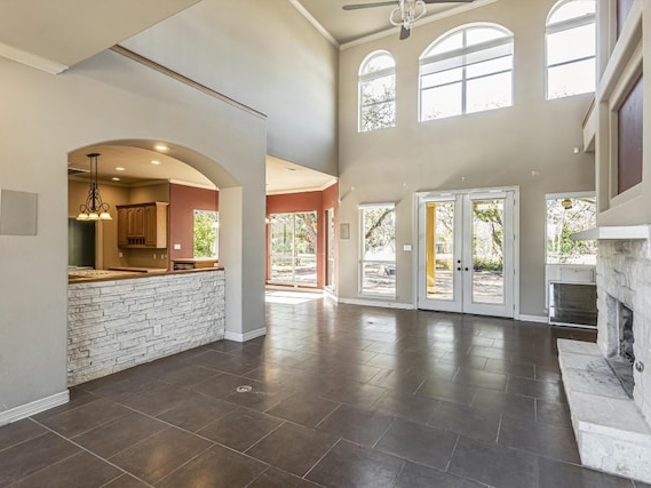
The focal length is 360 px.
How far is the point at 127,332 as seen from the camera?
4024 millimetres

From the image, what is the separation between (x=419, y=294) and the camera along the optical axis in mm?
7459

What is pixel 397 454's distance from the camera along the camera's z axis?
243 centimetres

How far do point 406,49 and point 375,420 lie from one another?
24.5 ft

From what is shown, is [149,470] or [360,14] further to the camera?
[360,14]

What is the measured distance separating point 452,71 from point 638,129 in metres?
5.20

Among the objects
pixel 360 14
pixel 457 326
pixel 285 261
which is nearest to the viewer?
pixel 457 326

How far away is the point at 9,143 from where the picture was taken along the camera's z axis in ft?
9.28

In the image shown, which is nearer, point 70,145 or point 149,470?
point 149,470

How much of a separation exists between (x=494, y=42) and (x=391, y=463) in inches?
293

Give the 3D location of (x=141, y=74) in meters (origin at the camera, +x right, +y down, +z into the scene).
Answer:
(-1.94, -1.78, 3.78)

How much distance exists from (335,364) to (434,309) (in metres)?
3.71

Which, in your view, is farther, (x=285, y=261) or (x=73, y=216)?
(x=285, y=261)

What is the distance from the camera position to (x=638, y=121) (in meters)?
2.76

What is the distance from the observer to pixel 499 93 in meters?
6.80

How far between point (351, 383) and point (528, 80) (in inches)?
244

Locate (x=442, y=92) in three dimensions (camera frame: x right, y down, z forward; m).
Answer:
(2.39, -3.11, 7.37)

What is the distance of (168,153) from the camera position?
447 cm

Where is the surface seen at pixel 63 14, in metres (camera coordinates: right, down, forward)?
(-1.72, -1.51, 2.35)

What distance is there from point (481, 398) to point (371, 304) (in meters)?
4.71

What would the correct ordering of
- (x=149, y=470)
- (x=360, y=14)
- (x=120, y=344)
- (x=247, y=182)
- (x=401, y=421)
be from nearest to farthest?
(x=149, y=470)
(x=401, y=421)
(x=120, y=344)
(x=247, y=182)
(x=360, y=14)

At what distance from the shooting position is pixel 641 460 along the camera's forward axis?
2.19 metres

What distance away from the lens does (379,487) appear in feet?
6.91
